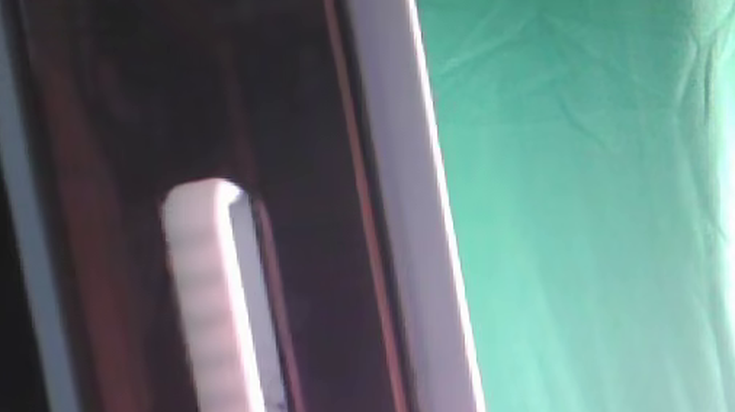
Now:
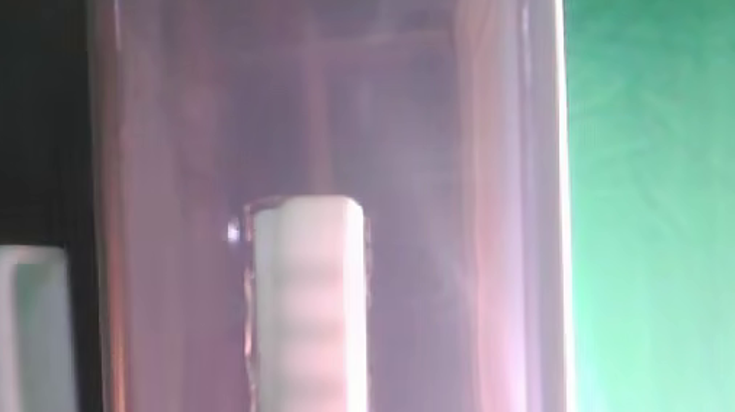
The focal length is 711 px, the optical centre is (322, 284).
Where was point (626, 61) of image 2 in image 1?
out of view
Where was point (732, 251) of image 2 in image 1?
[663, 167]
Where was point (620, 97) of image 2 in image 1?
[531, 27]
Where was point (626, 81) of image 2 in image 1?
[534, 10]
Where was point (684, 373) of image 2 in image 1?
[632, 297]
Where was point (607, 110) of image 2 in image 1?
[519, 42]
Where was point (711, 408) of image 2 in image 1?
[663, 329]
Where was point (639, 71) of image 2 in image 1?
out of view
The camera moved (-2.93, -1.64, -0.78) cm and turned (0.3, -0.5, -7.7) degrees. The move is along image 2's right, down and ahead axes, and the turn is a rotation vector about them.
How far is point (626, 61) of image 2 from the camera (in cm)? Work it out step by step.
In image 1: out of view, so can't triangulate
Depth by eye ≈ 37.2 cm
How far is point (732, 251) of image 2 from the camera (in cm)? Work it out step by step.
In image 1: (663, 167)
Lens distortion: small
With the camera's turn undone = (663, 167) rotated by (-0.3, 0.5, 7.7) degrees = (683, 218)
Shift in x = 683 - 732 = -49 px
Pixels from centre = 683 - 322 = 361 px
Depth = (focal length * move right - pixels from centre * move ahead) / shift = (711 * (-2.93) - 361 * (-0.78)) / (-49) = (-2083.23 - (-281.58)) / (-49) = -1801.65 / (-49) = 36.8 cm
